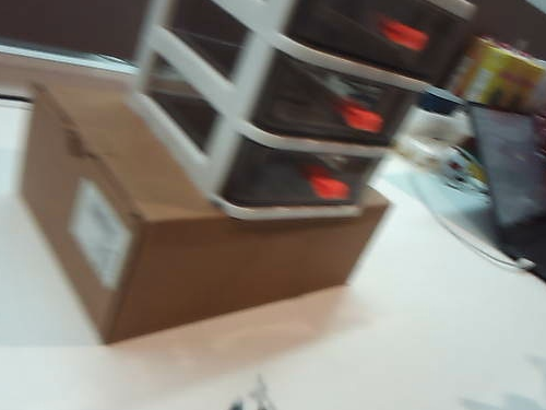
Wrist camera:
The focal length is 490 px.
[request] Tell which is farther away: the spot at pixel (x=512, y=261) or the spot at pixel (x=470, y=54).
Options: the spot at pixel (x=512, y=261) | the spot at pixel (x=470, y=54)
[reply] the spot at pixel (x=470, y=54)
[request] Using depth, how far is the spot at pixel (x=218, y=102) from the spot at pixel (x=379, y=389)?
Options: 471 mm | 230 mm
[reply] 230 mm
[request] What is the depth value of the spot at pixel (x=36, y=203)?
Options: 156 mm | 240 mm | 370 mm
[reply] 370 mm
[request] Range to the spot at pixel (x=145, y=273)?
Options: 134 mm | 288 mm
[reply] 288 mm
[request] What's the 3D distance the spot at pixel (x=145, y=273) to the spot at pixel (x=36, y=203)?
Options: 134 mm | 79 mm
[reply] 134 mm
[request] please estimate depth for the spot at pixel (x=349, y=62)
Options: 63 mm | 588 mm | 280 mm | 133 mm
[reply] 280 mm
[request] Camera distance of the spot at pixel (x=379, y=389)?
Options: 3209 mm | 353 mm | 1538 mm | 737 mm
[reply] 353 mm
